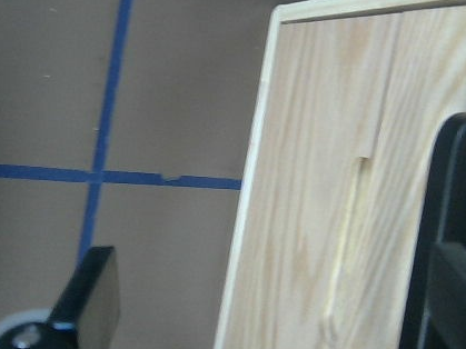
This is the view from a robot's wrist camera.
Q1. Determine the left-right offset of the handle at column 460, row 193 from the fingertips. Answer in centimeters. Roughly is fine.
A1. right: 8

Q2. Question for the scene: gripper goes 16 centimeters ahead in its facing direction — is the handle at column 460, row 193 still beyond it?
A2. No

